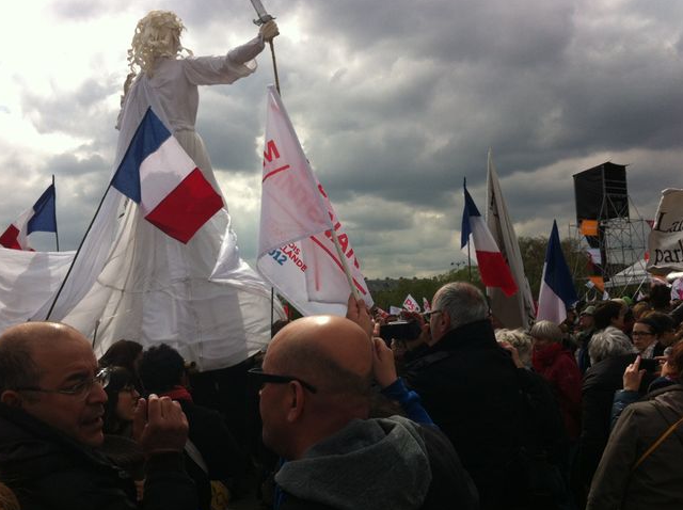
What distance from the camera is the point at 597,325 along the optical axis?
21.2 ft

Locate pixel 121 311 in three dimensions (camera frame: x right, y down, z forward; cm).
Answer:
(-253, 64, 783)

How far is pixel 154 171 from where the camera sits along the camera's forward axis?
6214 millimetres

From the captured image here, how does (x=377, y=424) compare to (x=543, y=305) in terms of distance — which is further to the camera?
(x=543, y=305)

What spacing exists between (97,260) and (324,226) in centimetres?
261

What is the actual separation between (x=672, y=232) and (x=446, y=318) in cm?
557

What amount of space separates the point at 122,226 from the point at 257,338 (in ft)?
6.85

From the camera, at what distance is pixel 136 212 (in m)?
8.22

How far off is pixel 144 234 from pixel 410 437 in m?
6.90

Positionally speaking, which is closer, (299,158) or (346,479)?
(346,479)

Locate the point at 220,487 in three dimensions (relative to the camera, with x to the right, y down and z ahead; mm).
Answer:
(-705, 1352, 3968)

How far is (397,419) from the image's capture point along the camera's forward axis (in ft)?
6.16

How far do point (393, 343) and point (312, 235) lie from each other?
1.47 metres

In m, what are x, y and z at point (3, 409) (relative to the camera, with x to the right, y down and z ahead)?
(-0.97, 0.44, 1.96)

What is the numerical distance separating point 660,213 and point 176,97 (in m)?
5.97

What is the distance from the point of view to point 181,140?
8.34 meters

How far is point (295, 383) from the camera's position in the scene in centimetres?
179

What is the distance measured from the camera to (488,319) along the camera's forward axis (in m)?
3.62

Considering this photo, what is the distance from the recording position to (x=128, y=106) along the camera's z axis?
27.4 feet

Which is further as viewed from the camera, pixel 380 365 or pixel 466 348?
pixel 466 348

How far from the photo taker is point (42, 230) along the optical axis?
10.5 meters

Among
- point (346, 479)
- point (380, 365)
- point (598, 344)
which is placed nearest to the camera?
point (346, 479)

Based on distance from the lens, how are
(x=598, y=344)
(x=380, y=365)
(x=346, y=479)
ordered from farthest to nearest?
(x=598, y=344) > (x=380, y=365) > (x=346, y=479)
